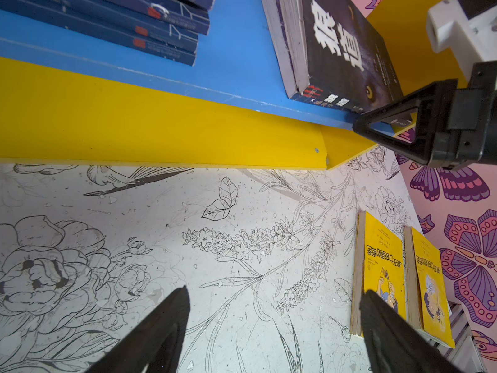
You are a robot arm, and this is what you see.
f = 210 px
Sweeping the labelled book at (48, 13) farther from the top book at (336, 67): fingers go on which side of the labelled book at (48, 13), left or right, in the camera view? right
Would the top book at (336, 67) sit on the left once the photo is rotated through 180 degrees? yes
